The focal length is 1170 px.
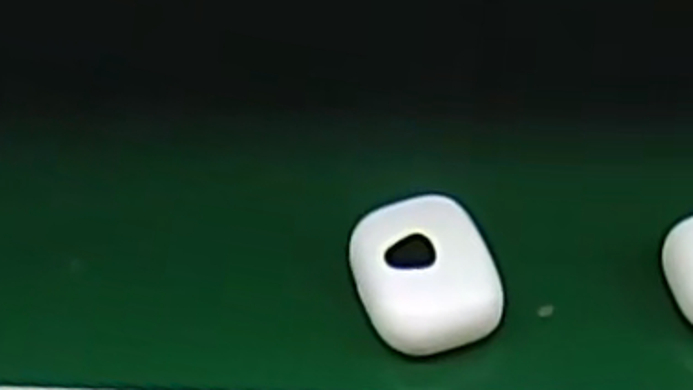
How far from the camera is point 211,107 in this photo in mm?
1053

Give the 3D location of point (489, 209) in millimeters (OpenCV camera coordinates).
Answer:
(131, 13, 1063)

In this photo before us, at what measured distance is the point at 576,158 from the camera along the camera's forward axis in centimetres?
104.4

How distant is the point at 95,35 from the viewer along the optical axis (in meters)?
1.015

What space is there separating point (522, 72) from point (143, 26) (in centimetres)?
33.5

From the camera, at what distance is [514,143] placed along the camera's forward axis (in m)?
1.054

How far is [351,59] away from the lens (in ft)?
3.452

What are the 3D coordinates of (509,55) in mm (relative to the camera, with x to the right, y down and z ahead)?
(146, -124, 1036)

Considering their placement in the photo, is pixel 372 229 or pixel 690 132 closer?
pixel 372 229

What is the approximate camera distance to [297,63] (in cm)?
104.9

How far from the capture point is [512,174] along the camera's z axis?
3.479 feet

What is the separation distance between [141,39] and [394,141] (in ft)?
0.782

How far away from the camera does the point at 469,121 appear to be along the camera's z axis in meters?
1.048

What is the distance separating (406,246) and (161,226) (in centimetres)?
67.8

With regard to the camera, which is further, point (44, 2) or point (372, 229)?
point (44, 2)

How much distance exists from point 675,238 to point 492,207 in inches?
25.76

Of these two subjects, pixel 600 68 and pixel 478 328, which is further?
pixel 600 68

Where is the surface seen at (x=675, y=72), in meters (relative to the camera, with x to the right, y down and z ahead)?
(0.285, -0.106, 0.998)

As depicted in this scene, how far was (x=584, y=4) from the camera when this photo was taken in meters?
1.013

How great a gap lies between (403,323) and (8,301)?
68.1cm

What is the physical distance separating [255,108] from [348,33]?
0.109m
